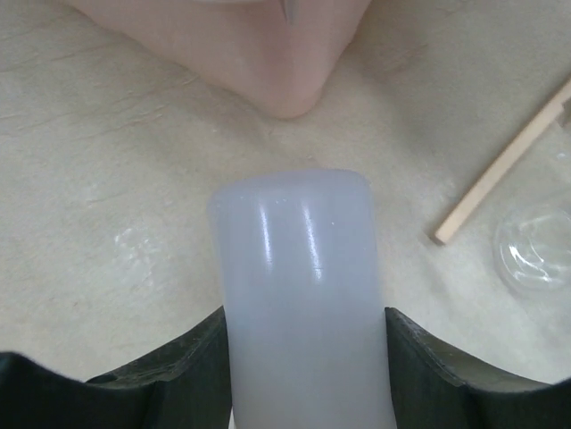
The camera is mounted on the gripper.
> For this image, determine the depth of pixel column 493, row 39. Measure in inches. Roughly is fine.
7
> is the camera less than 6 inches away from pixel column 222, row 321
Yes.
> How far back from the lens is pixel column 359, row 344? Measure in inches. Roughly is fine.
5
> If I'm looking through this camera, how far away is pixel column 138, row 249? Measure in inches. Roughly is fine.
8
